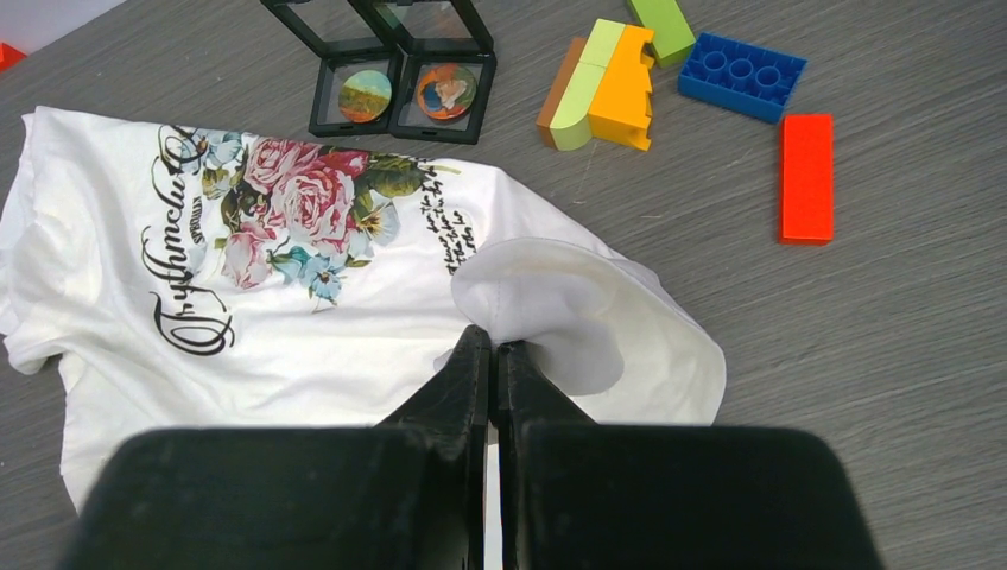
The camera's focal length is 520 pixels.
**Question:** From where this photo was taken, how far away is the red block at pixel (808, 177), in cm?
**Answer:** Approximately 28.8 cm.

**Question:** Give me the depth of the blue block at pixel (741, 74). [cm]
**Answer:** I'd estimate 31.0 cm.

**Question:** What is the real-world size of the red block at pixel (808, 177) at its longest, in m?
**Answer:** 0.077 m, roughly.

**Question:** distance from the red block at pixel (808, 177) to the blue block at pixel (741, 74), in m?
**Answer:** I'd say 0.076 m.

